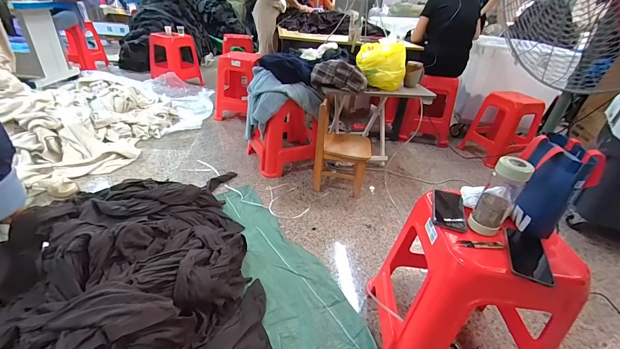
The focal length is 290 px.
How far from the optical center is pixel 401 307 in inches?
41.31

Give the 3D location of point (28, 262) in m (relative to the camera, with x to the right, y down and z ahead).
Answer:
(-0.902, 0.283, 0.915)

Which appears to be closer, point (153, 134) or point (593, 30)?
point (593, 30)

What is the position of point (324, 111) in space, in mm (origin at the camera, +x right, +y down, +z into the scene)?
(72, -311, 1408)

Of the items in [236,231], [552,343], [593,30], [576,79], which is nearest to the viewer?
[552,343]

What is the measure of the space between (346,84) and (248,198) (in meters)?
0.77

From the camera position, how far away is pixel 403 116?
84.51 inches

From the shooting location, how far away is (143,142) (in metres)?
1.88

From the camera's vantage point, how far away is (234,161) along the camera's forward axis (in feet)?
5.94

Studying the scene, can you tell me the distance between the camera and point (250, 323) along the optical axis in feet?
3.01

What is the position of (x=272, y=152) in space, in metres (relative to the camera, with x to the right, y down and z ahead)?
(-0.210, -0.123, 1.623)

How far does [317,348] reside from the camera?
34.76 inches

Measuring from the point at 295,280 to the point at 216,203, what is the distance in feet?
1.74

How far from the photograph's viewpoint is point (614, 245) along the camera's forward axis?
148.1 centimetres

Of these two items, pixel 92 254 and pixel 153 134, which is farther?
pixel 153 134

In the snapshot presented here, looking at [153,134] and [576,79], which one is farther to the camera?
[153,134]

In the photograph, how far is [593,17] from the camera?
0.80 metres

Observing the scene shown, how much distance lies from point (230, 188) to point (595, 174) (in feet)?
4.58

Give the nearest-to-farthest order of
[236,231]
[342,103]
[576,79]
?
[576,79] < [236,231] < [342,103]

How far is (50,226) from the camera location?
3.234 ft

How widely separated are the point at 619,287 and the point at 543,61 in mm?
1074

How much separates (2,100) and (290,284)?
1684 mm

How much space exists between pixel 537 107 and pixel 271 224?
6.000 feet
